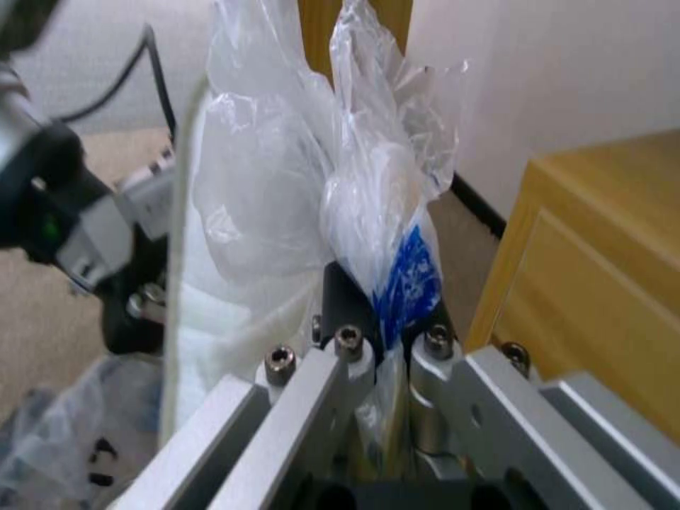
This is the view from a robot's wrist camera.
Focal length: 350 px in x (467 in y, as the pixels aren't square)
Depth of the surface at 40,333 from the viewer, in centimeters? 68.0
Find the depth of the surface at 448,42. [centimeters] 111.4
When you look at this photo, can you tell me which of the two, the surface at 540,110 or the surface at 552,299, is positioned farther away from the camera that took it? surface at 540,110
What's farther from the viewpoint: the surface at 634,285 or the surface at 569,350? surface at 569,350
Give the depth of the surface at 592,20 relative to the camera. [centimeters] 72.5
